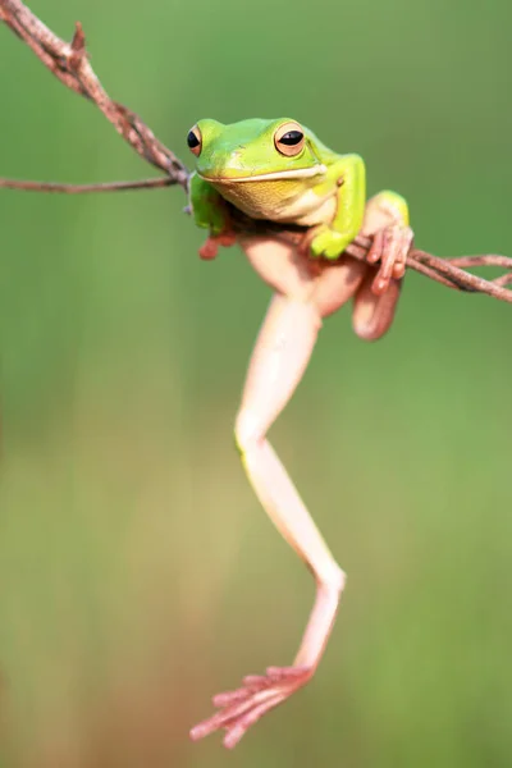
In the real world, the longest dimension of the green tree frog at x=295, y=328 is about six inches.
